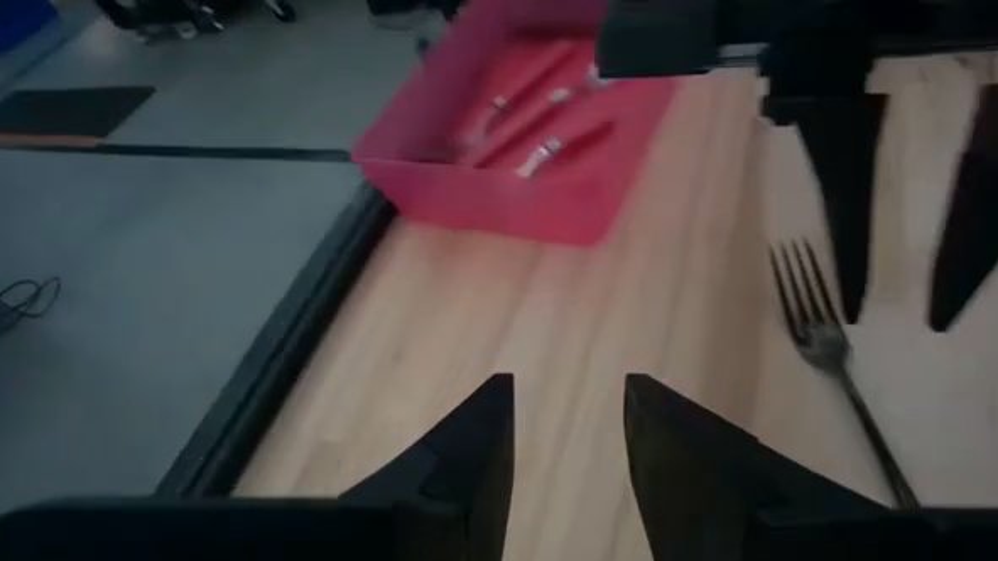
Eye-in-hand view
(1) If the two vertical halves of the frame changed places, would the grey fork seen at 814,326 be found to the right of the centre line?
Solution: no
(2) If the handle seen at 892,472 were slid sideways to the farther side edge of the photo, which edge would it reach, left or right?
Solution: left
